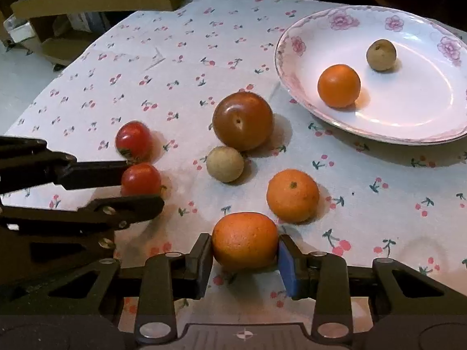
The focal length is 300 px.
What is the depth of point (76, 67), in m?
0.344
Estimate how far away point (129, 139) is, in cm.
21.6
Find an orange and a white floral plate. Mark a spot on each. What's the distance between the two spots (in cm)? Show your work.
Orange: at (292, 192), depth ≈ 17.1 cm
White floral plate: at (433, 98), depth ≈ 21.4 cm
Offset in the image plane ≈ 14.8 cm
Depth offset = 21.4 - 17.1 = 4.3 cm
Total distance = sqrt(offset in the image plane^2 + depth offset^2) = sqrt(14.8^2 + 4.3^2) = 15.4 cm
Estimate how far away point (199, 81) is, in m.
0.281
